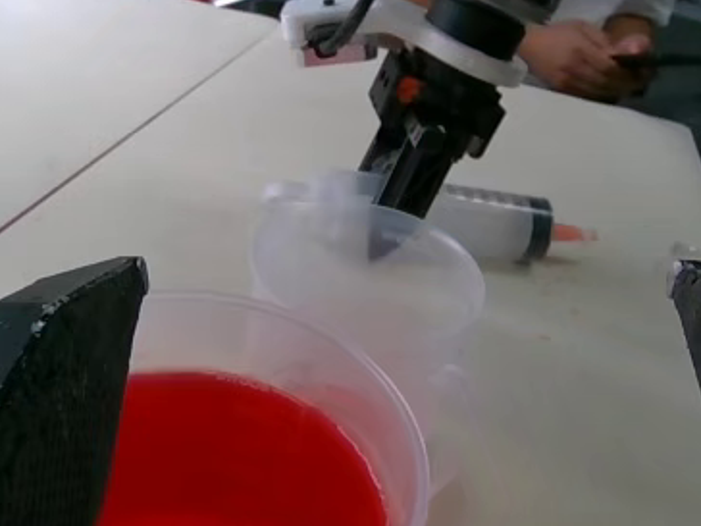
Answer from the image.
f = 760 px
* **the spot at (563, 301) depth (from camera):** 38.9 centimetres
* **distance camera to the spot at (143, 280):** 10.5 centimetres
* **spatial distance the spot at (478, 519) to the spot at (112, 178):** 26.1 centimetres
